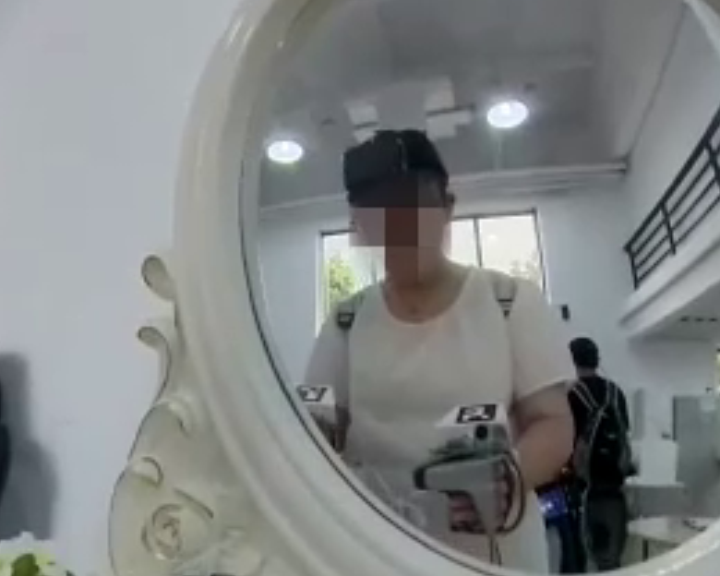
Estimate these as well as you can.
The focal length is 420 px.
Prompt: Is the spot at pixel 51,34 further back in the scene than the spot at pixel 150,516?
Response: yes

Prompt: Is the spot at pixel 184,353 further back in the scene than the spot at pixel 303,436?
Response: yes

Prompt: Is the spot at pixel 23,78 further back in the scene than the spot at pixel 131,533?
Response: yes

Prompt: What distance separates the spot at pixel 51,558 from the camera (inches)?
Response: 10.1

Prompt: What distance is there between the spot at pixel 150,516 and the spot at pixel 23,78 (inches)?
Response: 49.8

